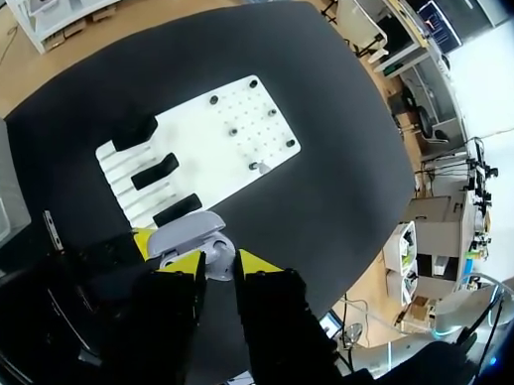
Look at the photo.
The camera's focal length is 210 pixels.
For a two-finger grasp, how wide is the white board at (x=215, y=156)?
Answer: 15.9 cm.
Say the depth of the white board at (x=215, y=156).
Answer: 30.8 cm.
